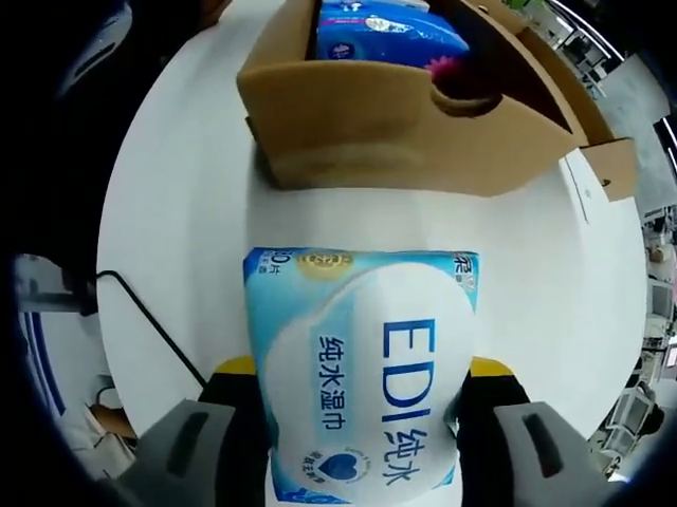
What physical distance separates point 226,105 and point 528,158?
233 millimetres

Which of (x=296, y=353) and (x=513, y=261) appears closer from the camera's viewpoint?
(x=296, y=353)

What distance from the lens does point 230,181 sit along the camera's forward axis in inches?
5.32

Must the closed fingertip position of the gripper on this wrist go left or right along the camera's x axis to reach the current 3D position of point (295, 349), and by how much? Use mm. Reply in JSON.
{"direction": "left", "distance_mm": 28}

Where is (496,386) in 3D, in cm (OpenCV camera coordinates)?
(5.7, 5.1, 6.3)

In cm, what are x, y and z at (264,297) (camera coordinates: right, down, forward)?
(-2.7, 1.2, 6.5)

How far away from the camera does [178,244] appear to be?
4.98 inches

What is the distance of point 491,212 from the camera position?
5.76 inches

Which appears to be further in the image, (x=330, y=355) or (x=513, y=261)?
(x=513, y=261)

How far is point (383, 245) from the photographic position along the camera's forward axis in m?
0.137

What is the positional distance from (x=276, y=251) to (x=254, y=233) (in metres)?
0.072

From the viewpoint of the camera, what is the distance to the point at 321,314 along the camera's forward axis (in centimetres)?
6.4

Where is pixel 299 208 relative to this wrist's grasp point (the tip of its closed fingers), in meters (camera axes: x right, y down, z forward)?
(-0.044, -0.086, 0.009)

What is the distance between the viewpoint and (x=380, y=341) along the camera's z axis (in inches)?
2.49

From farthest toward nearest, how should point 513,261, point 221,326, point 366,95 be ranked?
point 513,261 → point 221,326 → point 366,95

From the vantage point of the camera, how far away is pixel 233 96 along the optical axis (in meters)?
0.146

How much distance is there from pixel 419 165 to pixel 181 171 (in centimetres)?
17.8

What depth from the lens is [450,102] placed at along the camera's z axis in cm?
6.3

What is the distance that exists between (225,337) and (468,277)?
14.0 cm

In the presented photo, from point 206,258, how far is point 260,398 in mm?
103

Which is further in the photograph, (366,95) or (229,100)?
(229,100)

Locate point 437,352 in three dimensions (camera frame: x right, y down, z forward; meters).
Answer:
(0.028, 0.031, 0.065)

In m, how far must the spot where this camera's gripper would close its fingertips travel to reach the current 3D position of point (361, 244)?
0.064

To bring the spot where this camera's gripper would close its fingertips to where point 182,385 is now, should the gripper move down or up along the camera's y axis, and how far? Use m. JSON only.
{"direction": "down", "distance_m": 0.042}

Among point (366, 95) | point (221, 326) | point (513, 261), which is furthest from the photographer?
point (513, 261)

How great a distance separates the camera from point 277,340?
6.3 cm

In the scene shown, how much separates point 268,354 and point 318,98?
8.6 cm
